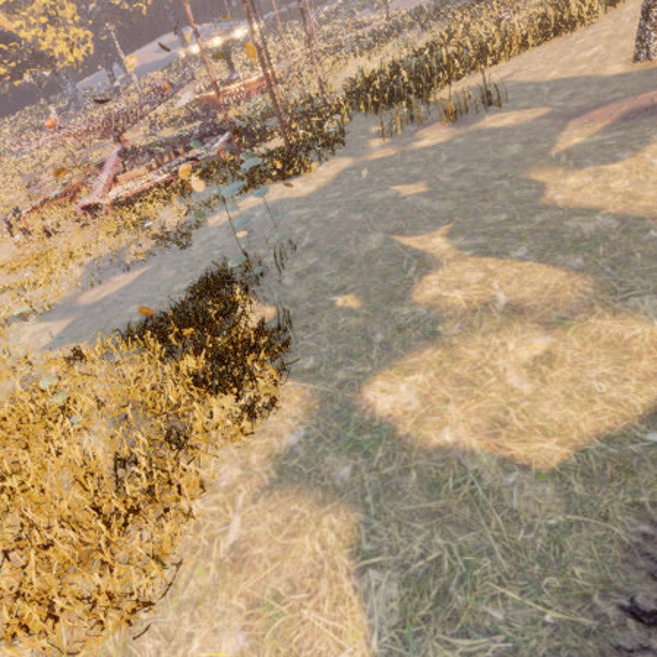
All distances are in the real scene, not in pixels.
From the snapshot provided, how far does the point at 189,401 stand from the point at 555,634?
5.23 m

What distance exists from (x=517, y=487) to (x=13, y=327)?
1266 cm

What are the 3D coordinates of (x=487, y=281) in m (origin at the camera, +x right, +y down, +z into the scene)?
(2.54, -0.78, 7.76)

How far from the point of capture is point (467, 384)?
20.2 ft

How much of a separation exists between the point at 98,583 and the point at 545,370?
5.59 metres

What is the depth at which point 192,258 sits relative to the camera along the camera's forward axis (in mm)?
12469

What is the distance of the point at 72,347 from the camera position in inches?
387

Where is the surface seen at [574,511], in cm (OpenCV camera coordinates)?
(224, 167, 462)

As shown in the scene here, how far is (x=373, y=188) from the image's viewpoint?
12468 millimetres

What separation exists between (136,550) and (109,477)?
1006mm

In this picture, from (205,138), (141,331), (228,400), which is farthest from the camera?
(205,138)

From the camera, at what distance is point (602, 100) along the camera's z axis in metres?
12.6

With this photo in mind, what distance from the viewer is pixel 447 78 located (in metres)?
19.9

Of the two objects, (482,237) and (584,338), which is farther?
(482,237)

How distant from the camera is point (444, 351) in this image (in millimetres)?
6723

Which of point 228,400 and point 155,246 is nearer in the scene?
point 228,400

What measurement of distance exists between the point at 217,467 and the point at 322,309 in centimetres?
339

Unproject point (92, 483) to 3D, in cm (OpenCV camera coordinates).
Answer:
(-330, 216, 642)

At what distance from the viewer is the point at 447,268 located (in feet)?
27.5

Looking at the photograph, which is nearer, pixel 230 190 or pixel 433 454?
pixel 433 454

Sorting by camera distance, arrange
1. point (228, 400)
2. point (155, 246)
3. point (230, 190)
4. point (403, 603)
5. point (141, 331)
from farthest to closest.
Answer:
point (155, 246), point (141, 331), point (230, 190), point (228, 400), point (403, 603)

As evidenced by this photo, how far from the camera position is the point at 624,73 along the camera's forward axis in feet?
43.5

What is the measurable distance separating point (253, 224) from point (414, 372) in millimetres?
8046
